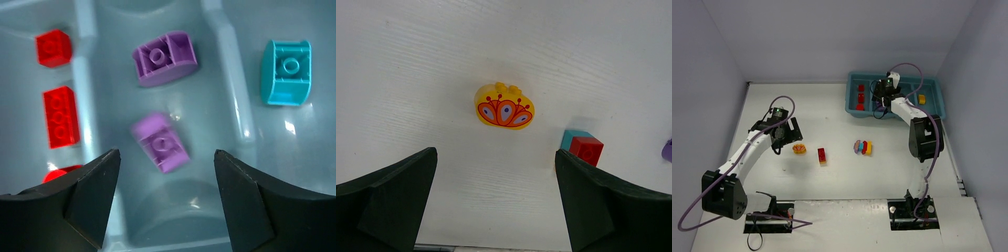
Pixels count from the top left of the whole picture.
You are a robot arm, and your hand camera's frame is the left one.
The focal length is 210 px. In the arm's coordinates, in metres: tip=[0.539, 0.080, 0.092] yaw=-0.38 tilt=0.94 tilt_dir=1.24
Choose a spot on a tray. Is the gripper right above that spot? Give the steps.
Tray: pixel (84, 53)
Going straight down, the gripper lands at: (171, 151)
Offset right in the picture ≈ -0.069 m
Offset up in the picture ≈ 0.084 m
Picture right, in the arm's axes = (cos(yaw), sin(yaw)) = (cos(-0.38), sin(-0.38)) = (0.929, -0.371)
Picture up, in the arm's axes = (-sin(yaw), cos(yaw)) = (0.371, 0.929)
Move = offset right · picture right + offset up · picture up = -0.069 · (0.929, -0.371) + 0.084 · (0.371, 0.929) = (-0.033, 0.104) m
Target = tip + move = (0.539, 0.080) + (-0.033, 0.104) = (0.506, 0.184) m
Distance to move = √((-0.033)² + 0.104²) = 0.109 m
Lined up (within 0.02 m)? 0.109 ≥ 0.02, so no
